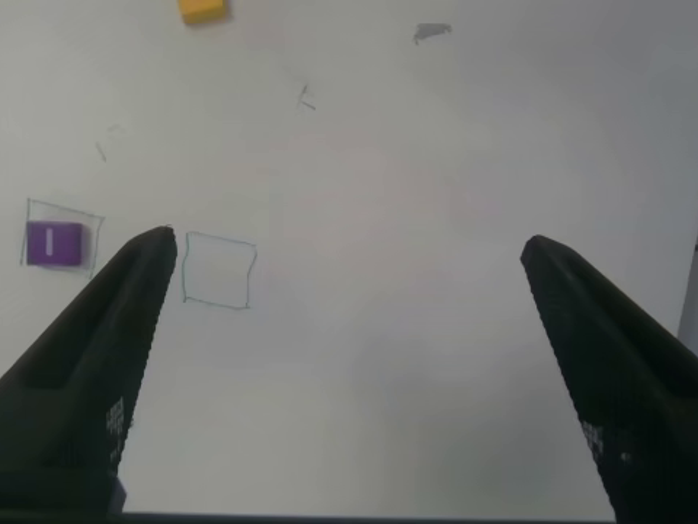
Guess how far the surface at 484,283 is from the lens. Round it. The camera is 36 cm from the surface at 484,283.
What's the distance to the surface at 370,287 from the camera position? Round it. The depth is 35 cm.
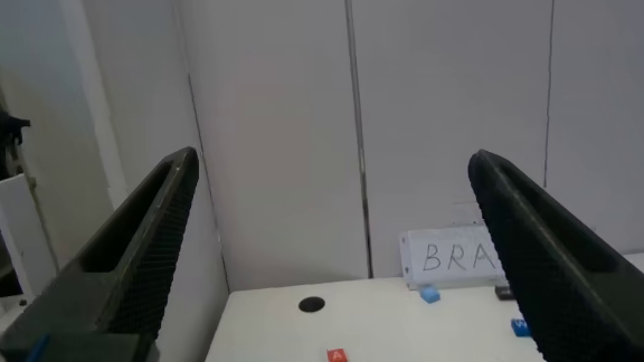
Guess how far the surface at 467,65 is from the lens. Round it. The camera is 75 cm from the surface at 467,65.
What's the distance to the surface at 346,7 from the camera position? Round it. The depth is 71 cm.
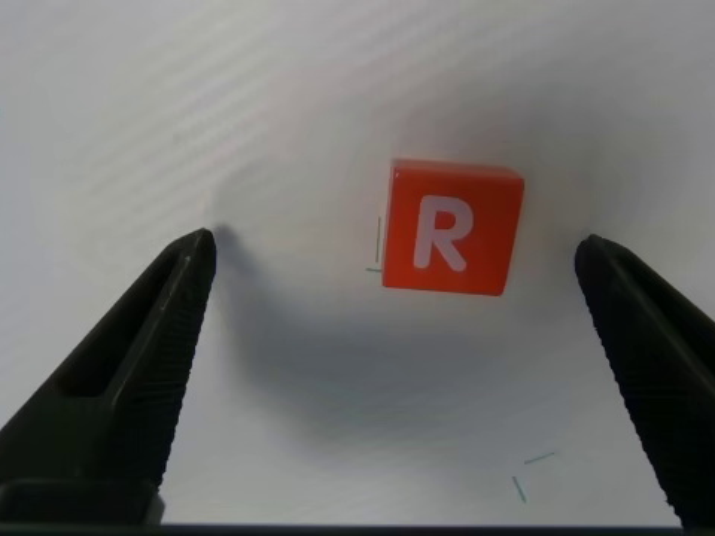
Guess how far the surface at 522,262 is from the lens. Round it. The camera is 13 cm from the surface at 522,262.
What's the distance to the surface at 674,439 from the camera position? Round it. The depth is 8 cm.
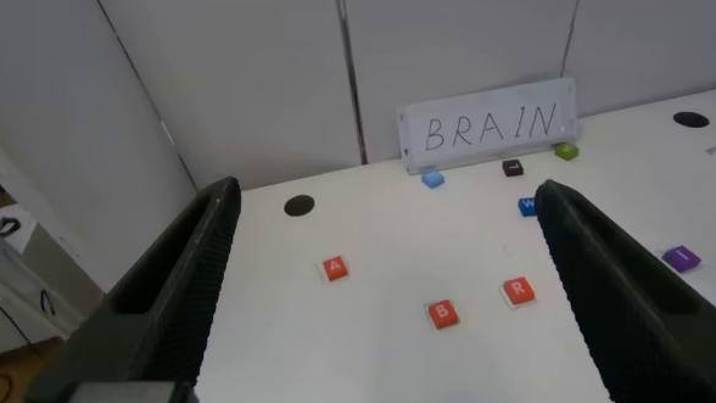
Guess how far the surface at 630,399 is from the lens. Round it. The camera is 8 cm from the surface at 630,399.
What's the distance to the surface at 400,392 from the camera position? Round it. The depth is 46 cm.
